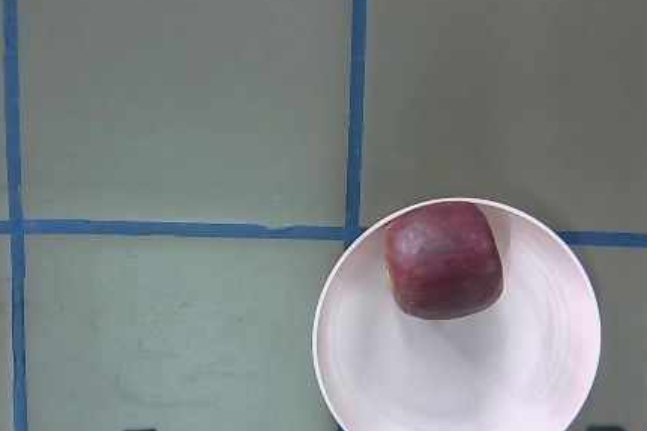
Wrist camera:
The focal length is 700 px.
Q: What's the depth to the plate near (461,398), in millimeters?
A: approx. 511 mm
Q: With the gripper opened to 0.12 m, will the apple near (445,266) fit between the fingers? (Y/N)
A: Y
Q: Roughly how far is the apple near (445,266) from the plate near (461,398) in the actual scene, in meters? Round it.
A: approx. 0.13 m
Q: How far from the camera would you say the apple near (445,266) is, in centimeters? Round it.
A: approx. 43 cm
